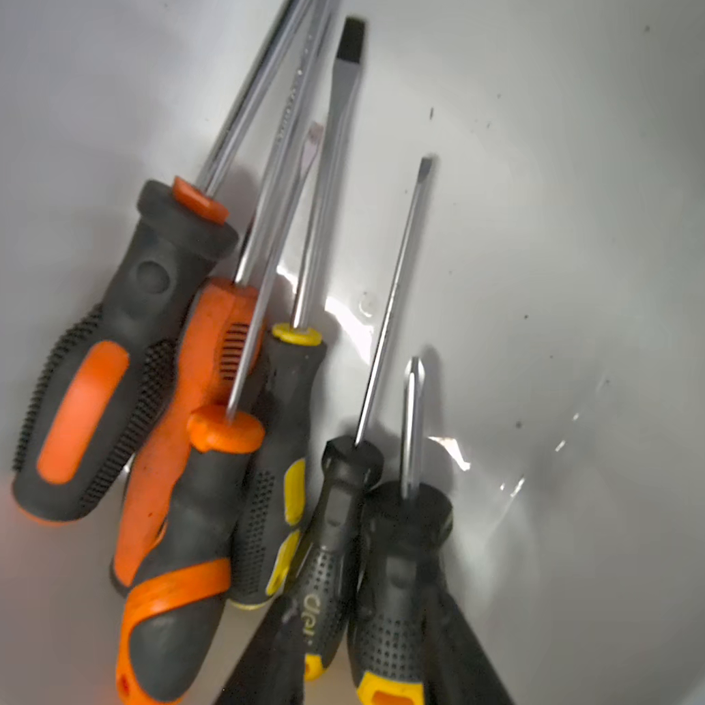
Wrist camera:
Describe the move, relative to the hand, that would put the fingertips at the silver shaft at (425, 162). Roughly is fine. Right: 0.02m, up: 0.08m, forward: 0.07m
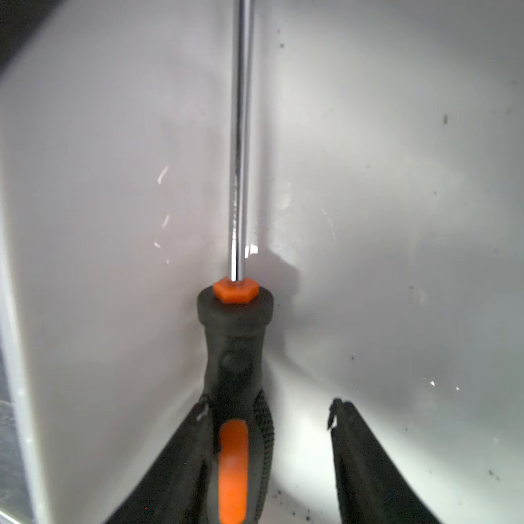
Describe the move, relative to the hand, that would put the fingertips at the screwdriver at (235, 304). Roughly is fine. Left: 0.01m, up: 0.03m, forward: 0.02m
